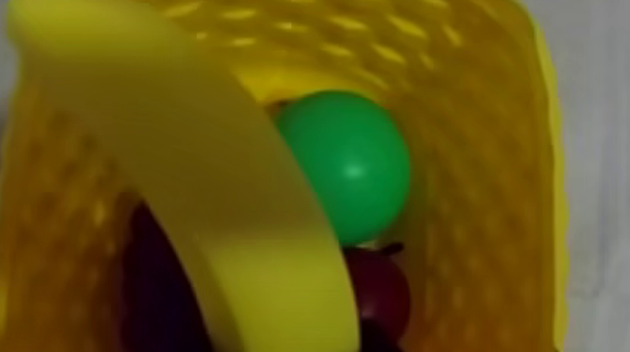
Q1. How far is the green pear at 348,163 away from the surface at 593,119 (millimetres)? A rough figure will do. Just the number.
A1. 204

Q2. What is the direct line distance between the surface at 395,142 and the small red fruit at 380,290 (millimetres)? A rough figure will do. Just the number.
A2. 70

Q3. Relative to the camera, is the surface at 505,175 nearer than the surface at 395,142? Reply YES or NO.
A3. YES

